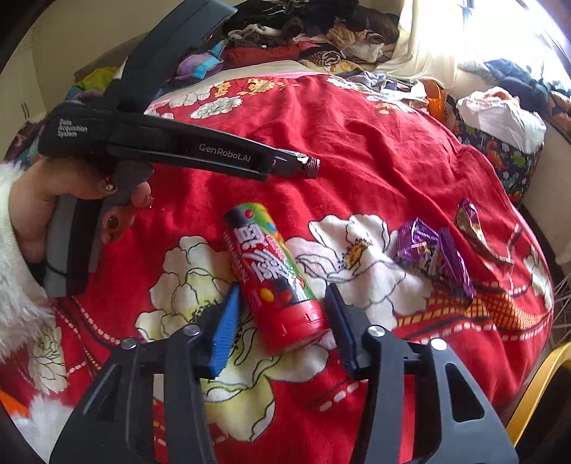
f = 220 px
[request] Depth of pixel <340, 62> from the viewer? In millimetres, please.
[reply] 1131 millimetres
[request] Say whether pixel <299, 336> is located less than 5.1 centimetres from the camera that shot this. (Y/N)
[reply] N
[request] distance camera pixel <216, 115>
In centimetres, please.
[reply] 33.4 centimetres
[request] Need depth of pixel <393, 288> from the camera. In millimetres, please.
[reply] 118 millimetres
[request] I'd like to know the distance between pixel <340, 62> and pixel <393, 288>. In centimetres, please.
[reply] 162.3 centimetres
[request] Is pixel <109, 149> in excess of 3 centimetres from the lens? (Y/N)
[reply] Y
